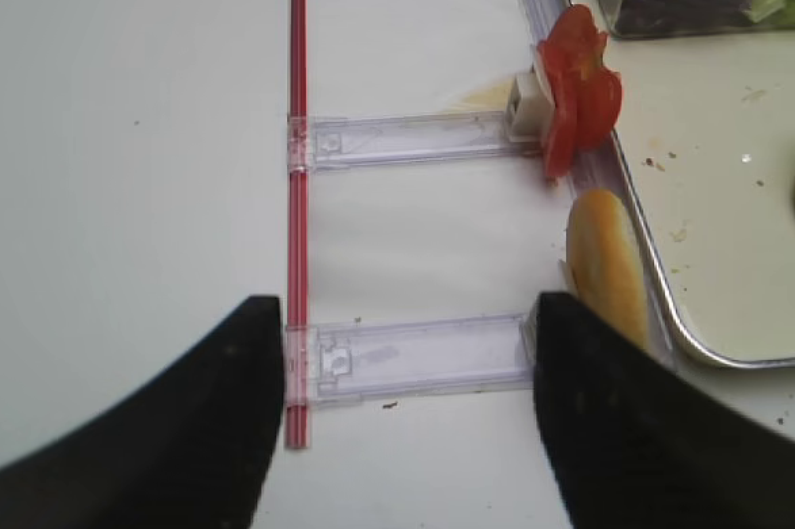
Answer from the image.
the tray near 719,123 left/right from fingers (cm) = 19.5 to the right
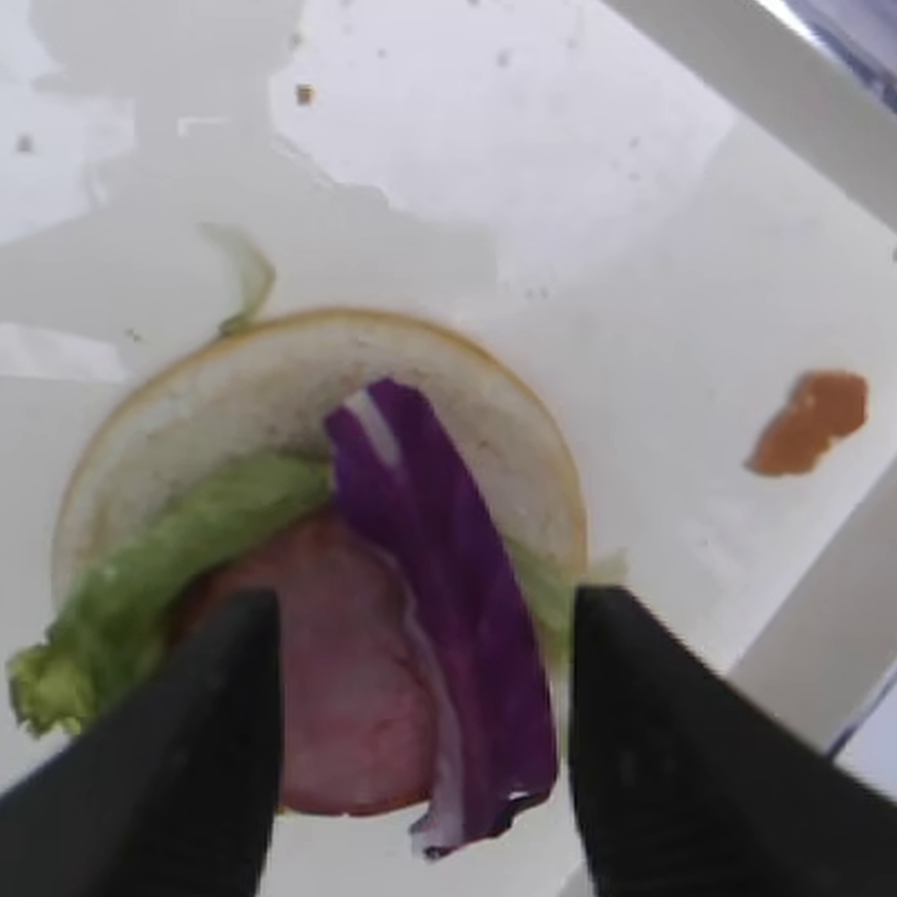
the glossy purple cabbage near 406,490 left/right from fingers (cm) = 0.3 to the left
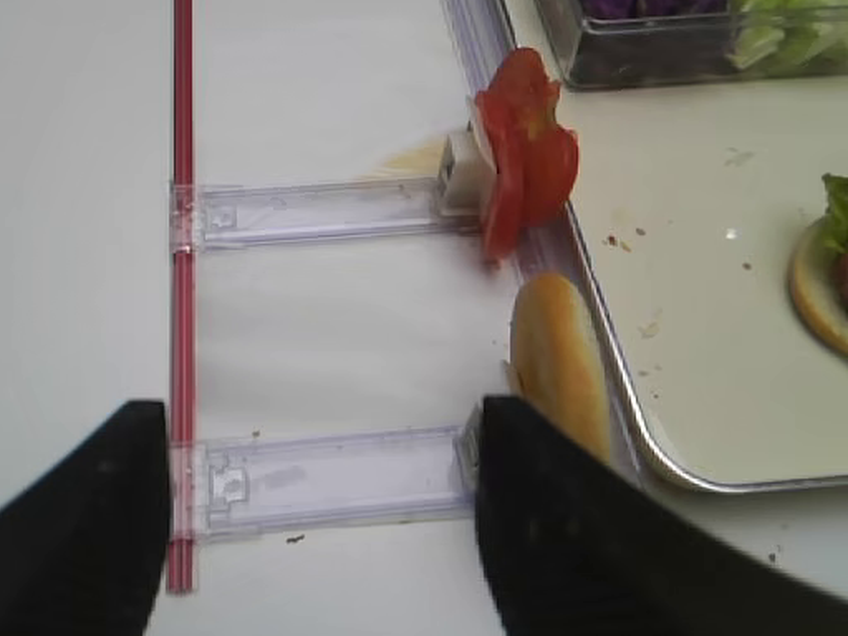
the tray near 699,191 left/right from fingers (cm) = 19.4 to the right
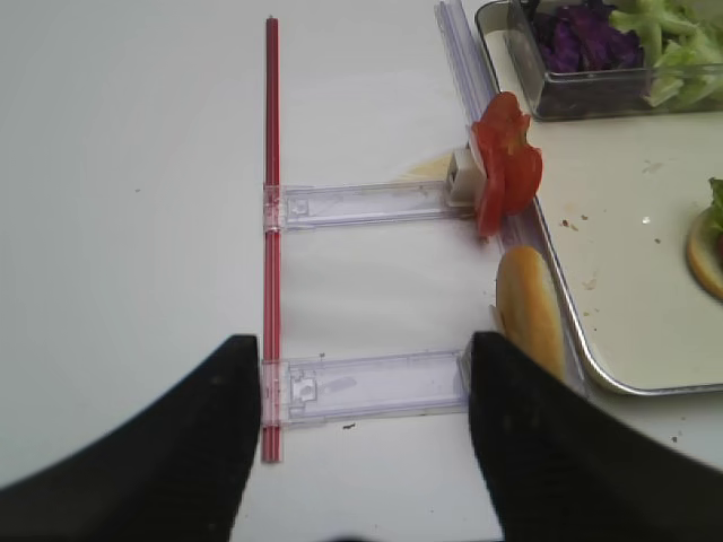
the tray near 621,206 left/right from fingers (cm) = 19.0 to the right
